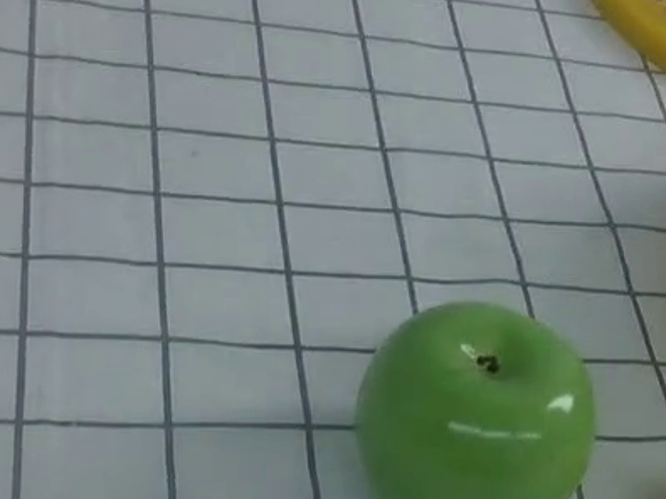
Who's farther from the camera here, pixel (10, 435) or pixel (406, 36)? Use a full sentence.

Comparing how far pixel (10, 435) and pixel (406, 36) are from the camera, the farther is pixel (406, 36).

What distance separates pixel (259, 269) from the camera? A rough figure will do. Tell me briefly.

The z-distance from the camera to pixel (259, 269) is 59 cm.

How far does pixel (569, 451) lie from the point of view of this shot? A rough figure will do. Use a full sentence.

From the viewpoint of this photo, pixel (569, 451) is 48 cm away.

Check whether pixel (32, 4) lies at a greater depth than pixel (397, 353).

yes

What is the distance between the camera and pixel (355, 383)? A rough figure will do. Tell me briefly.

The picture puts pixel (355, 383) at a depth of 56 cm.

Give the 3D distance separating pixel (355, 383) and pixel (32, 4). A rough figure will do. Use a full sentence.

A straight line from pixel (355, 383) to pixel (32, 4) would be 24 cm long.

